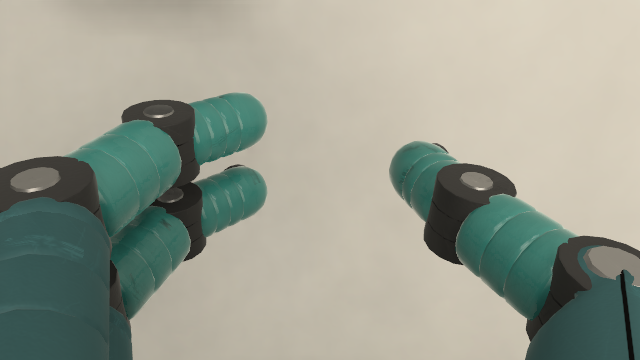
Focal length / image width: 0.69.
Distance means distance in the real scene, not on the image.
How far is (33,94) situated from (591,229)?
36.6 centimetres

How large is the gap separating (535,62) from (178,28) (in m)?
0.197

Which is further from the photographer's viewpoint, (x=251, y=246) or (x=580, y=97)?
(x=251, y=246)

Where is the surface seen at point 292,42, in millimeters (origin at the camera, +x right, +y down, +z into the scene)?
(-15, -75, 243)

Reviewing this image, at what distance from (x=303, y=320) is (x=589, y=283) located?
0.981 ft

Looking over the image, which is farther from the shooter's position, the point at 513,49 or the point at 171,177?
the point at 513,49

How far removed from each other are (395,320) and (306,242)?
103 mm

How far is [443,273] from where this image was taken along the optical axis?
32.4cm

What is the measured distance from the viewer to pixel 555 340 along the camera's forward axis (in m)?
0.068

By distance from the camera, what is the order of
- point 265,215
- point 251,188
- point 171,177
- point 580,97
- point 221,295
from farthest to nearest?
1. point 221,295
2. point 265,215
3. point 580,97
4. point 251,188
5. point 171,177

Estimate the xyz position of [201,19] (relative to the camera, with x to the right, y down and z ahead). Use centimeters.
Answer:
(-6.4, -8.6, 23.8)

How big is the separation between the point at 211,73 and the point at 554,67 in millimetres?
192

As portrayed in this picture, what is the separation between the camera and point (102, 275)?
0.214ft

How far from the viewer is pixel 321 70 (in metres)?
0.250

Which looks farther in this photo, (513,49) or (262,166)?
(262,166)

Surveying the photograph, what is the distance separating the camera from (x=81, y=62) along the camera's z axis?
252mm

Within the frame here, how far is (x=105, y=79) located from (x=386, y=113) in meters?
0.165

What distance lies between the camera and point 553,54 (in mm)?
242

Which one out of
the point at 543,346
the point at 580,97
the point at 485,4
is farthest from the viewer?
the point at 580,97

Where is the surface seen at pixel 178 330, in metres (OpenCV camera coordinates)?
(-0.116, 0.123, 0.363)

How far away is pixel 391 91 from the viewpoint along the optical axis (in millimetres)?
255

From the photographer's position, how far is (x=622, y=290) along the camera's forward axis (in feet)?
0.240

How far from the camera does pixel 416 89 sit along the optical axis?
0.254 m
